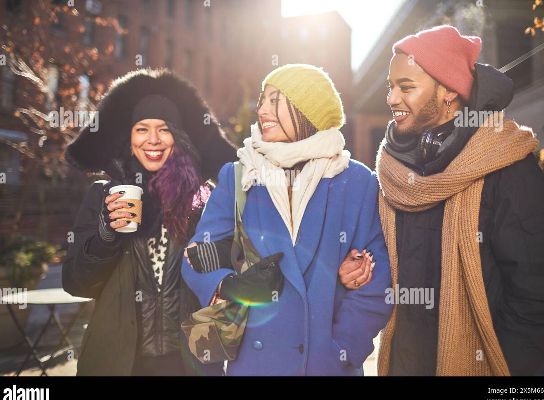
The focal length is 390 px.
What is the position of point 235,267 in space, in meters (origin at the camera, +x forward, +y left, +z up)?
(1.78, 0.17, -0.30)

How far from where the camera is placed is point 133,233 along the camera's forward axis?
233cm

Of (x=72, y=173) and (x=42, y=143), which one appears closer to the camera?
(x=42, y=143)

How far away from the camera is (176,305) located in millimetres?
2259

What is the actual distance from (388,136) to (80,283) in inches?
71.9

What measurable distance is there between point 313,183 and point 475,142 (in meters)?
0.74

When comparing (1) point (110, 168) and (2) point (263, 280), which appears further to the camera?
(1) point (110, 168)

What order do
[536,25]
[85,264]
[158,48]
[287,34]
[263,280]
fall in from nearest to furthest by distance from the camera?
[263,280] → [85,264] → [536,25] → [158,48] → [287,34]

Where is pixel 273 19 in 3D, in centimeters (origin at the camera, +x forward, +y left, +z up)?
(2874, -8, 1323)

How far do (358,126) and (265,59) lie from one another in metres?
8.54

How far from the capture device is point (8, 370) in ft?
13.5

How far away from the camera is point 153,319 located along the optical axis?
7.32 ft

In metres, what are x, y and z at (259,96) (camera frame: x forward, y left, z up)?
(2.14, 0.07, 0.56)

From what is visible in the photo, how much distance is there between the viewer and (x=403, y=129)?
74.7 inches

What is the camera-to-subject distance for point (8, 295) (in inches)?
151

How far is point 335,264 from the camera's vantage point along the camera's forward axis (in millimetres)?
1804

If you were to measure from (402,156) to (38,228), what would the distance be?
13077mm

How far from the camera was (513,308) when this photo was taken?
1618mm

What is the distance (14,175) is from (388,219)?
15.7m

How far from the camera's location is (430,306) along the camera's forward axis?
73.1 inches

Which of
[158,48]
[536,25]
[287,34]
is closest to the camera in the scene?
[536,25]

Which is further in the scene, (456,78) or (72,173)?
(72,173)

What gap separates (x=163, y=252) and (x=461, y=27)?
9.98 feet
